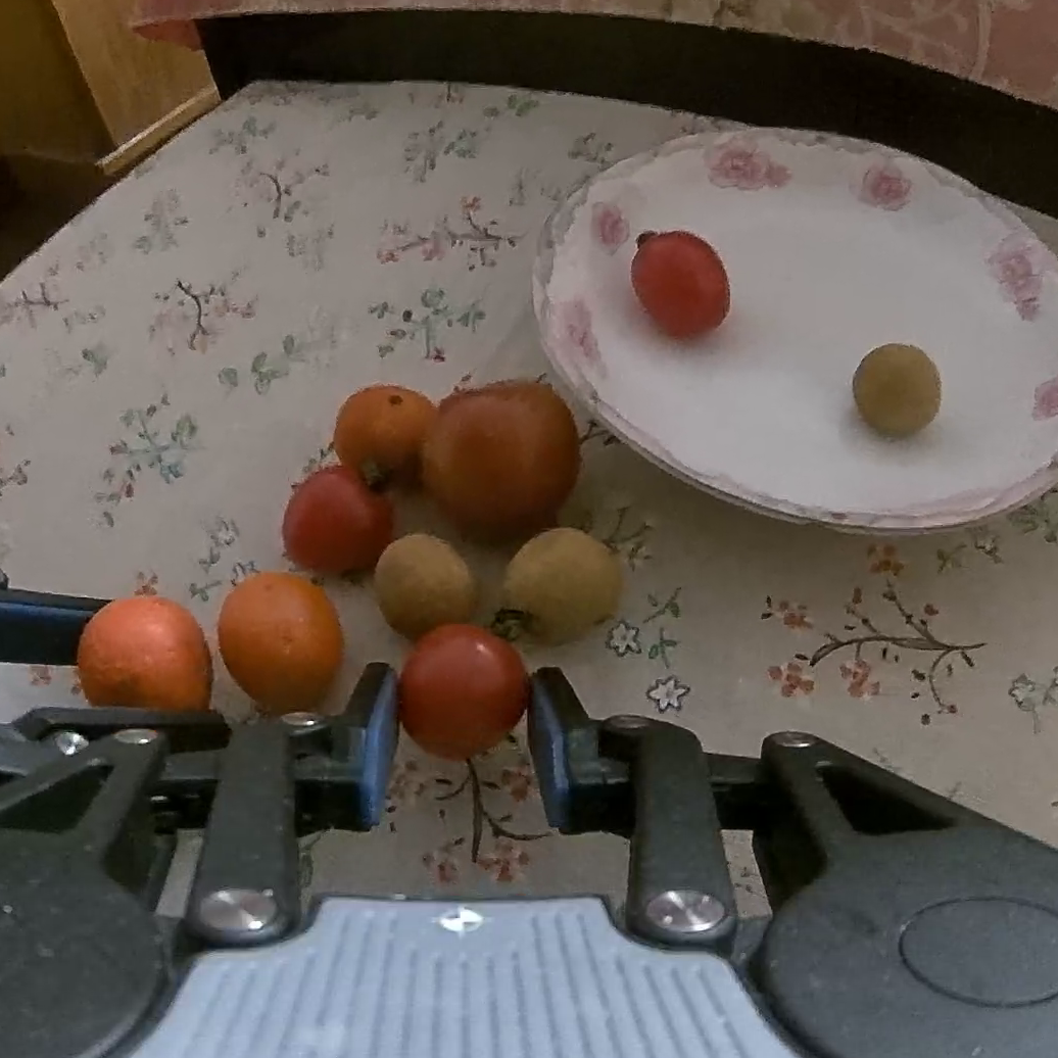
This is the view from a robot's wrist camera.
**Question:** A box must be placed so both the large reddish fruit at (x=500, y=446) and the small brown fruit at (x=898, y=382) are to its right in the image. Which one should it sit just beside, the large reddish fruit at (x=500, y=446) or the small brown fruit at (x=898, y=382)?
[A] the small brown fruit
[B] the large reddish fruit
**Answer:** [B]

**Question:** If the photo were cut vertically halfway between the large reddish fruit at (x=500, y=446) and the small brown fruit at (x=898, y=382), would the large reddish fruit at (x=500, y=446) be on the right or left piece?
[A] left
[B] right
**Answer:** [A]

